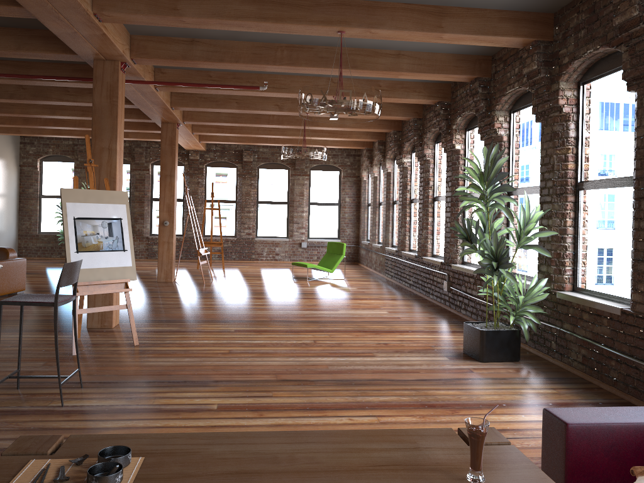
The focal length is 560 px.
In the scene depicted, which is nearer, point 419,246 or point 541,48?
point 541,48

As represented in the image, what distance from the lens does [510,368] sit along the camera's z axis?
5111 mm

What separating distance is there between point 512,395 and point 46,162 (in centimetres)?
1453

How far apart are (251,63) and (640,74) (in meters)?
4.08

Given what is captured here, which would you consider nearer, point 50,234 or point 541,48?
point 541,48

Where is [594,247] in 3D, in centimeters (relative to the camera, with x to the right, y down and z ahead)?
(247, 29, 505)

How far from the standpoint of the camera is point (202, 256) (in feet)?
51.1

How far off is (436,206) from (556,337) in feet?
14.8

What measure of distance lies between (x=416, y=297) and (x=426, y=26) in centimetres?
532

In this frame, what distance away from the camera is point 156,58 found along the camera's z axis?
6.45 m

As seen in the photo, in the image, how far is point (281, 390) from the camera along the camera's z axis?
14.1ft

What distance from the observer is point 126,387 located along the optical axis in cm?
429

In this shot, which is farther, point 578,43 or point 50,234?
point 50,234

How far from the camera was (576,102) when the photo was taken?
17.5 feet

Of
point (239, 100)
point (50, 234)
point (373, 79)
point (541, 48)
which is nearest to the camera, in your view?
point (541, 48)

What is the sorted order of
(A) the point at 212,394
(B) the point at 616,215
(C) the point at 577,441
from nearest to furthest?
(C) the point at 577,441 < (A) the point at 212,394 < (B) the point at 616,215

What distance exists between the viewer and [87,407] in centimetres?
383

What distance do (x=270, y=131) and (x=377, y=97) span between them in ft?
24.7

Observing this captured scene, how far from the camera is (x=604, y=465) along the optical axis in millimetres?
2106

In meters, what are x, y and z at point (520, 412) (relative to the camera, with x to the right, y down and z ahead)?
(1.40, 1.39, 3.93)

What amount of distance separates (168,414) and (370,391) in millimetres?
1526

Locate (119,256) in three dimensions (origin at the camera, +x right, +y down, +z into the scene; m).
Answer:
(-2.07, 0.41, 5.69)

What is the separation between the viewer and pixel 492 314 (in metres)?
6.80
